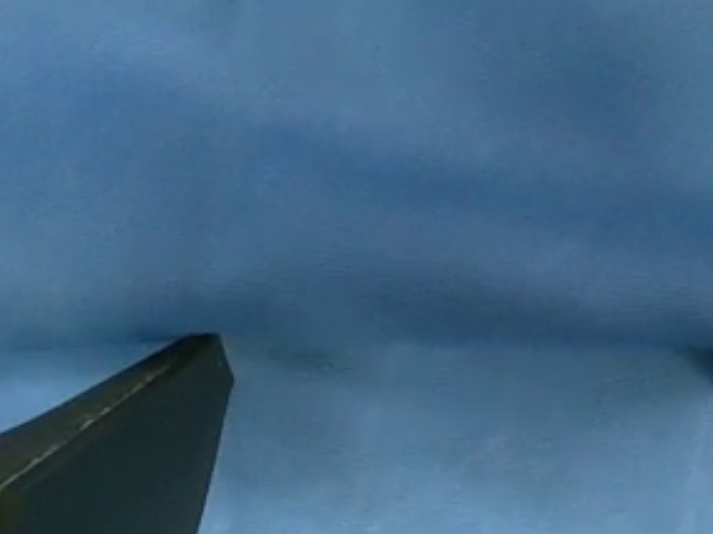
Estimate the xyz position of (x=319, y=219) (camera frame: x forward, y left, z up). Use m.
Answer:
(0.143, 0.005, 0.007)

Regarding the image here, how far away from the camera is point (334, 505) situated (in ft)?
0.54

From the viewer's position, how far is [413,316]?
0.15m

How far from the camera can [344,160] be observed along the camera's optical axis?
0.14 meters

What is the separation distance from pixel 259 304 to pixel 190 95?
3.2 centimetres

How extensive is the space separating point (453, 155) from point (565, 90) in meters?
0.02

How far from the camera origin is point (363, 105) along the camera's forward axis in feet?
0.44

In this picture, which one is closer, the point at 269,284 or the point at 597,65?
the point at 597,65

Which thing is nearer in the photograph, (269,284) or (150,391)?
(150,391)

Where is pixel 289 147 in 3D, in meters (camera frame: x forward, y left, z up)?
(0.139, 0.009, 0.017)

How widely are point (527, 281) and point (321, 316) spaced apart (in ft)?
0.10

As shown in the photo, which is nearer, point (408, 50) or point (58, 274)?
point (408, 50)

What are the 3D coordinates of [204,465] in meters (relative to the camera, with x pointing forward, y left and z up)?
(0.148, 0.021, -0.028)

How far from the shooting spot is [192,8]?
0.439 feet

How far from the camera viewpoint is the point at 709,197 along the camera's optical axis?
0.13 metres

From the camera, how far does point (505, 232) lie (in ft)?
0.46

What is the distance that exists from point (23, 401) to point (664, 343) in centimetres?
10.0

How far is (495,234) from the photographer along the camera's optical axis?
5.50 inches

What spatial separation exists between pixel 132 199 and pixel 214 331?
0.076ft

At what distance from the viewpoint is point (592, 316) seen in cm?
14.3
